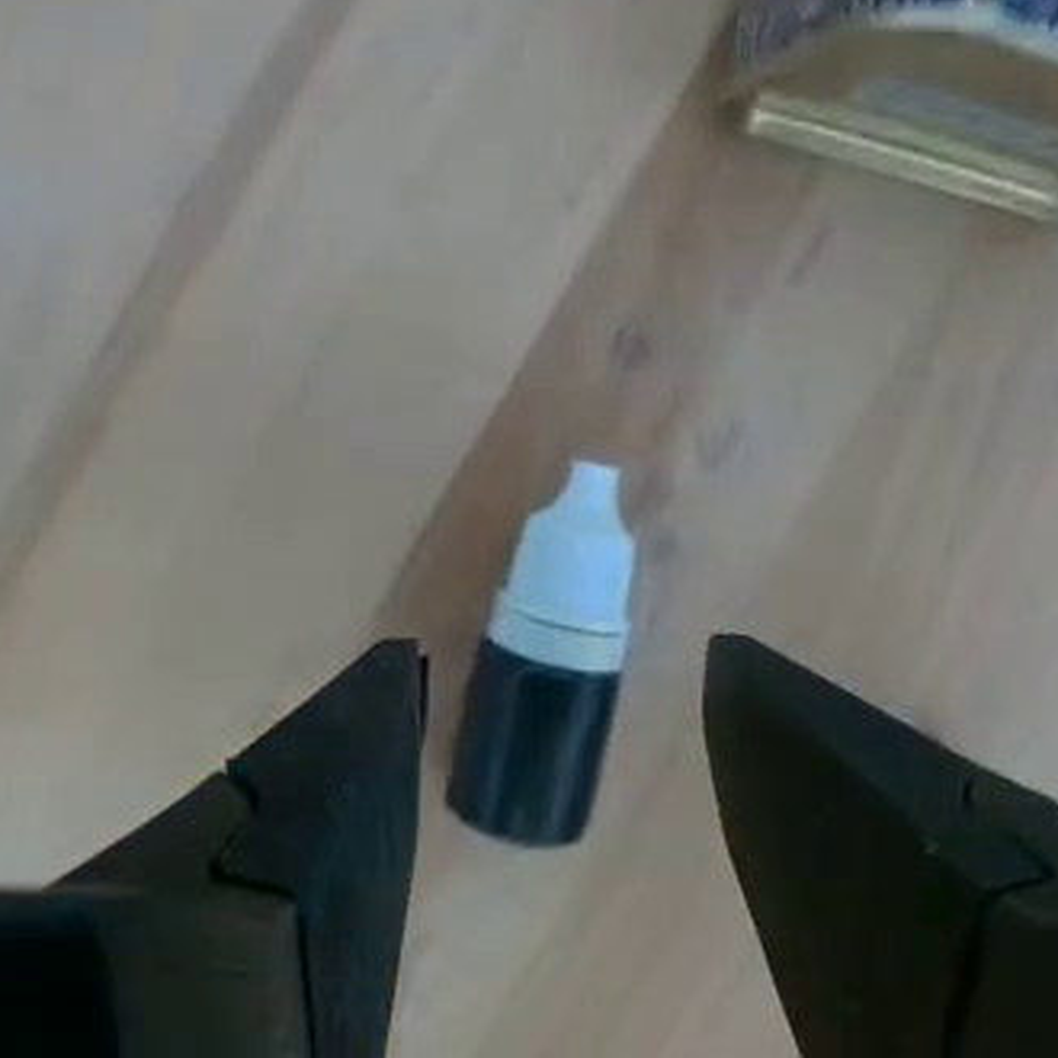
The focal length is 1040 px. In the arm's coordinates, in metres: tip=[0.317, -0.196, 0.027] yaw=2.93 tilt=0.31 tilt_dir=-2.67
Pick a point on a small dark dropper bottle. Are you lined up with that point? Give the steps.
Small dark dropper bottle: pixel (546, 703)
Where the gripper would land: (503, 621)
Error right in the image ≈ 0.004 m
Error up in the image ≈ -0.010 m
Image right, in the arm's axes = (cos(yaw), sin(yaw)) = (cos(2.93), sin(2.93)) = (-0.978, 0.210)
Image up, in the arm's axes = (-sin(yaw), cos(yaw)) = (-0.210, -0.978)
Move = error right * image right + error up * image up = 0.004 * (-0.978, 0.210) + (-0.010) * (-0.210, -0.978) = (-0.002, 0.011) m
Goal = tip + move = (0.317, -0.196) + (-0.002, 0.011) = (0.315, -0.185) m
Distance to move = sqrt((-0.002)^2 + 0.011^2) = 0.011 m
Lined up (within 0.02 m)? 0.011 < 0.02, so yes
